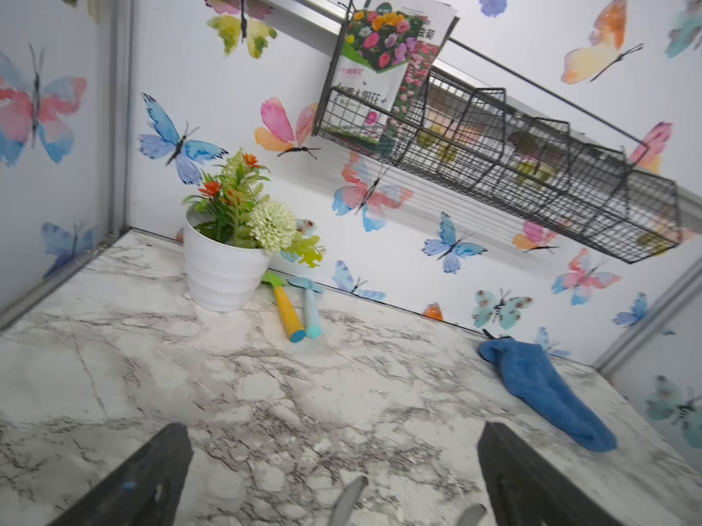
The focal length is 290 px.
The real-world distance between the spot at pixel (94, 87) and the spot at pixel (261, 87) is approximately 23.5 cm.
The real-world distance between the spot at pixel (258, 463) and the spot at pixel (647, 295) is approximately 92.0 cm.
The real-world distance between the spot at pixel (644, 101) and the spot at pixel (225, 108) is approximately 69.3 cm.
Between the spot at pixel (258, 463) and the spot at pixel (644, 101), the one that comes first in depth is the spot at pixel (258, 463).
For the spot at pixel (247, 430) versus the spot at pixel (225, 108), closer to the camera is the spot at pixel (247, 430).
